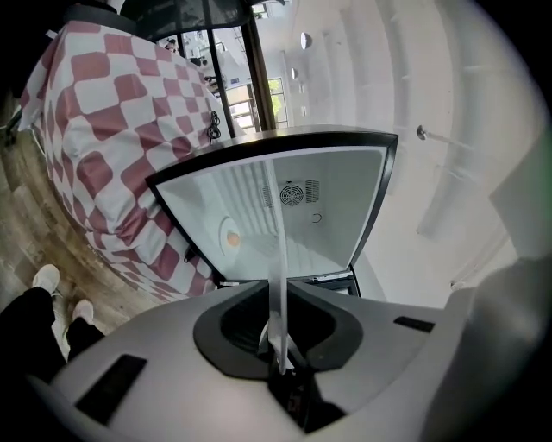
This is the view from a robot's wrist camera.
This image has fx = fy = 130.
camera to the spot at <263, 173> distance pls
Roughly is fine.
=> 16 inches.
camera to the spot at <257, 196> distance pls
Roughly is fine.
=> 18 inches.
camera to the spot at <346, 220> distance pls
Roughly is fine.
=> 13 inches.
camera to the spot at <206, 123> distance pls
Roughly is fine.
=> 17 inches.
camera to the spot at <210, 238> distance pls
Roughly is fine.
=> 14 inches.
